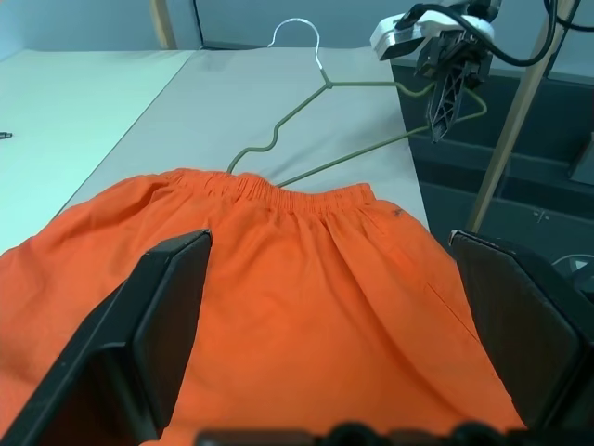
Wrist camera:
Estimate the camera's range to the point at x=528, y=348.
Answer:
approx. 7.1cm
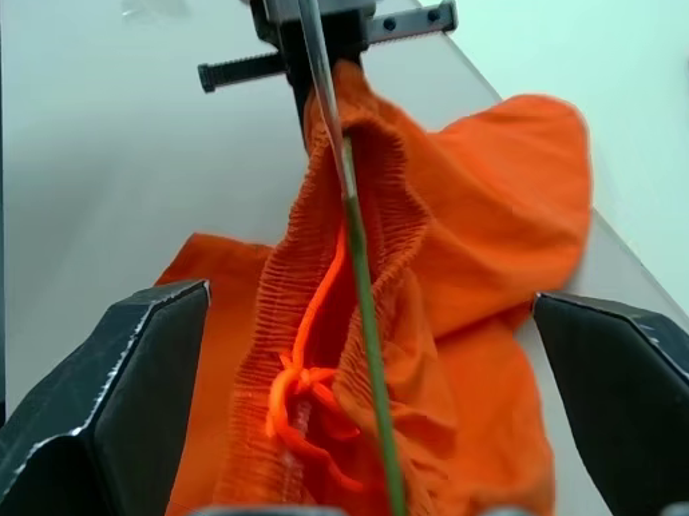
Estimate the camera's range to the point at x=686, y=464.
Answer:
approx. 6.4cm
